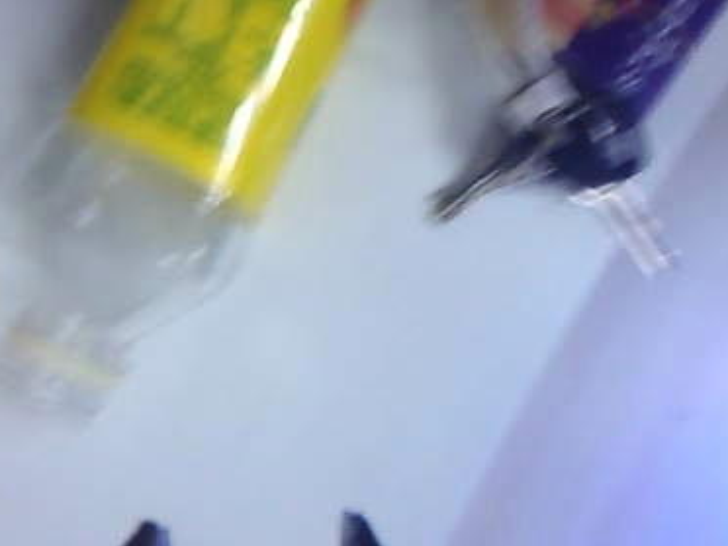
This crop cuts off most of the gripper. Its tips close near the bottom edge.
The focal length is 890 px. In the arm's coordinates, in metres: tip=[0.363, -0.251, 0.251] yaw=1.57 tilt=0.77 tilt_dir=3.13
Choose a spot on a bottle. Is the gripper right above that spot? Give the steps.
Bottle: pixel (157, 171)
Where the gripper would land: (301, 471)
Offset right in the image ~ -0.036 m
Offset up in the image ~ 0.071 m
Image right, in the arm's axes = (cos(yaw), sin(yaw)) = (cos(1.57), sin(1.57)) = (0.001, 1.000)
Image up, in the arm's axes = (-sin(yaw), cos(yaw)) = (-1.000, 0.001)
Move = offset right * image right + offset up * image up = -0.036 * (0.001, 1.000) + 0.071 * (-1.000, 0.001) = (-0.071, -0.036) m
Target = tip + move = (0.363, -0.251) + (-0.071, -0.036) = (0.292, -0.287) m
Distance to move = sqrt((-0.071)**2 + (-0.036)**2) = 0.080 m
Lined up (within 0.02 m)? 0.080 >= 0.02, so no
